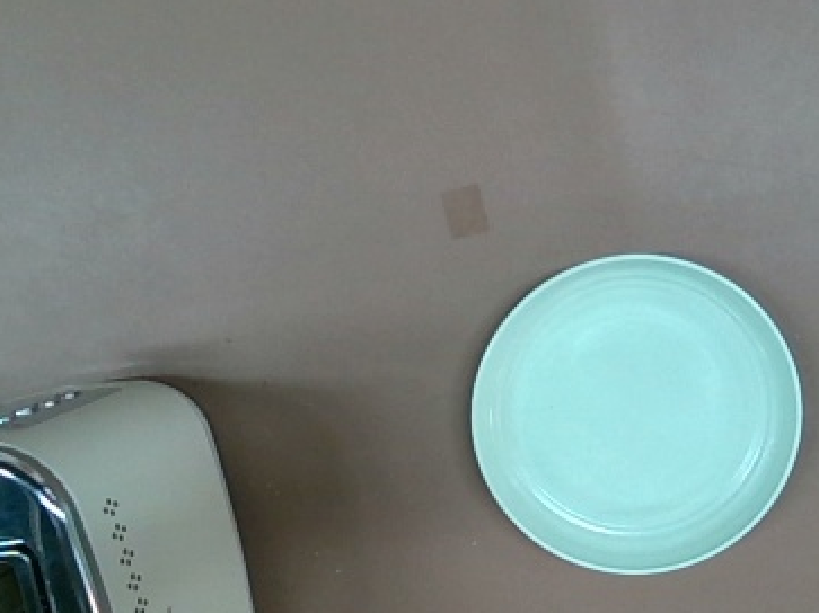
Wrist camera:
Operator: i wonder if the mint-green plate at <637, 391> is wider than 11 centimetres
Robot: Yes.
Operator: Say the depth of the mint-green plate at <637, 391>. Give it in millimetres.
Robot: About 543 millimetres from the camera.
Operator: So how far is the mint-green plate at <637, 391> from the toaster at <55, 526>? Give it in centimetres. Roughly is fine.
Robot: 33 centimetres or so.
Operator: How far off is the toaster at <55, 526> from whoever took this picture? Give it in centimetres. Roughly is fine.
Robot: It's roughly 39 centimetres from the lens.
